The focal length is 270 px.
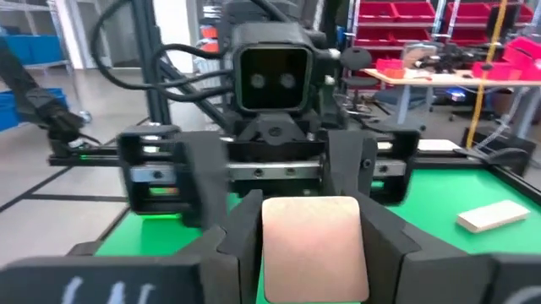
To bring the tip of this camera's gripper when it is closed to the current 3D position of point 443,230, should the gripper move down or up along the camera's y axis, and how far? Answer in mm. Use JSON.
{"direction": "down", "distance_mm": 100}

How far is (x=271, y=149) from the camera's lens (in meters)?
0.17

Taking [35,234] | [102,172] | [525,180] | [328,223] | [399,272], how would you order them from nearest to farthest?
1. [399,272]
2. [328,223]
3. [525,180]
4. [35,234]
5. [102,172]

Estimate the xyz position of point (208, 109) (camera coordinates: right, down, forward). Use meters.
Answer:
(-0.129, -0.089, 0.554)

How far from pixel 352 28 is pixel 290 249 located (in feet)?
13.82

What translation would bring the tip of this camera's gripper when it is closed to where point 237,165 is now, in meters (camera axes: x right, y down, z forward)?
(-0.032, -0.011, 0.061)

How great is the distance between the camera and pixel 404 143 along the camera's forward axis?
0.583 feet

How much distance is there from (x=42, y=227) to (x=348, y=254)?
2140mm

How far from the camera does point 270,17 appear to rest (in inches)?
8.52

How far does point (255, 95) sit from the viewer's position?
179 mm

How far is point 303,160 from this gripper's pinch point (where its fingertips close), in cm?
6.9

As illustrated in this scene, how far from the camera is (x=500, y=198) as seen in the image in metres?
0.49

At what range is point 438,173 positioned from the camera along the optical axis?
0.58 m

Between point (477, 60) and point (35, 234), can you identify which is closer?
point (35, 234)

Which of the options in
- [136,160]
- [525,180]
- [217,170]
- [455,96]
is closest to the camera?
[217,170]

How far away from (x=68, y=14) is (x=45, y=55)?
6.148 ft

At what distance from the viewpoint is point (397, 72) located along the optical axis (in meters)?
2.22

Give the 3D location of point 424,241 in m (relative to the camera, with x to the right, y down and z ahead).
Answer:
(0.036, 0.021, 0.064)

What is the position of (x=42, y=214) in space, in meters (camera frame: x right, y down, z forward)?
(-1.487, 0.395, 1.753)

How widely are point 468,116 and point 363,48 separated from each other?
1707 mm

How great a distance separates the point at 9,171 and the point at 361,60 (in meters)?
3.67

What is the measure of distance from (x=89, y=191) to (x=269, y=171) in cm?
229.6

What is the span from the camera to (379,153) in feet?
0.60

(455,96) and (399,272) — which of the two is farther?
(455,96)

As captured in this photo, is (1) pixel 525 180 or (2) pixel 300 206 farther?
(1) pixel 525 180

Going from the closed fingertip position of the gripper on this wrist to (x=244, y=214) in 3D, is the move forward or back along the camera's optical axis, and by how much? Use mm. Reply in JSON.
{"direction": "back", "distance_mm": 29}

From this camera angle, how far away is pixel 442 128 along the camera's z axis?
3273 mm
